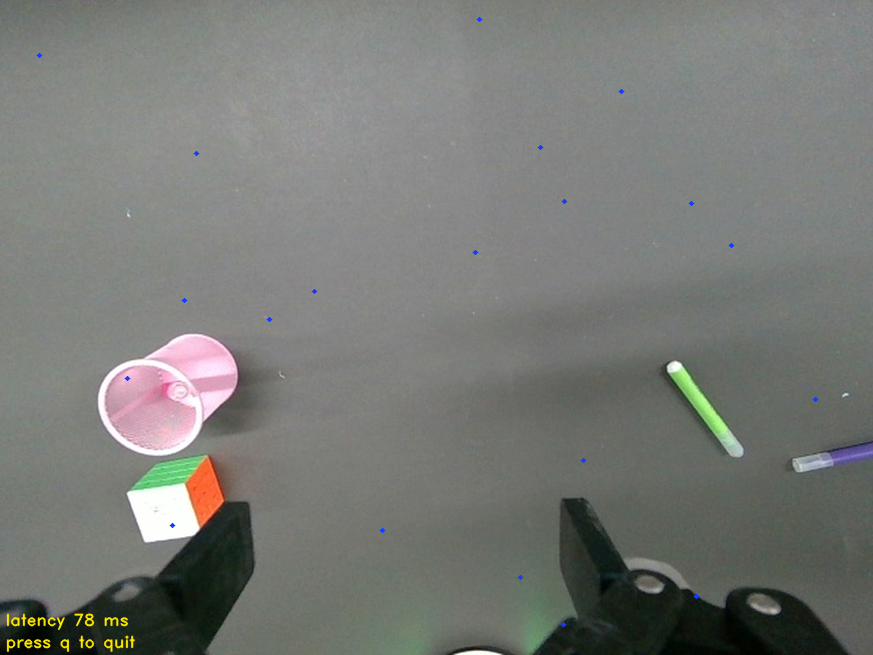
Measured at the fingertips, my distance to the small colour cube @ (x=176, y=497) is 44.4 cm.
